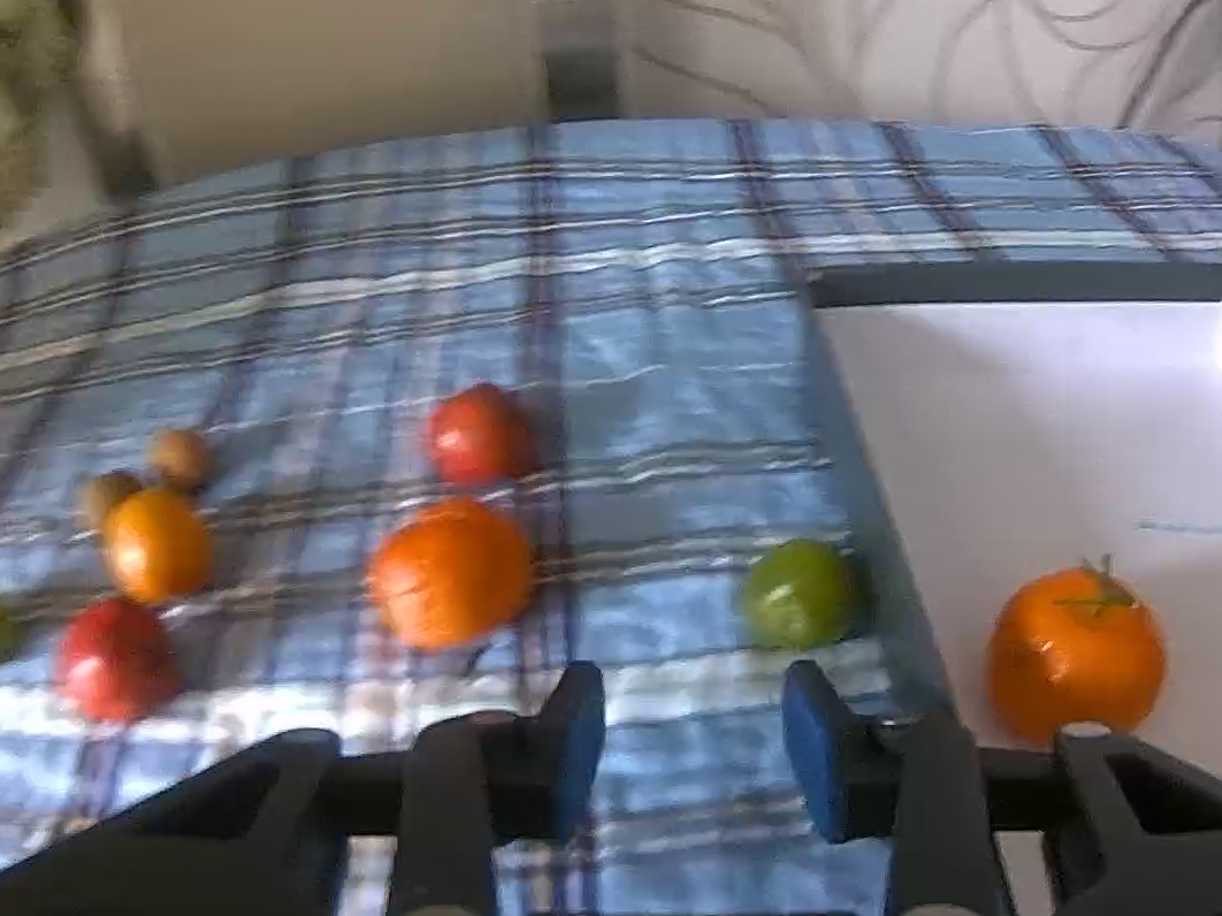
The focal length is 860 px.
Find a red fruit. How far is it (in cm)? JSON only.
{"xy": [119, 671], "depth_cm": 17.5}
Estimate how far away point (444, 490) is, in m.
0.25
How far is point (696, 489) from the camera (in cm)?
24.6
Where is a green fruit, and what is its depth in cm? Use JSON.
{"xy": [796, 593], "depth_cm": 19.4}
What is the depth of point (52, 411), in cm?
30.4
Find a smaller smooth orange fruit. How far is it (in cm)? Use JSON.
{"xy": [158, 547], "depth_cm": 20.8}
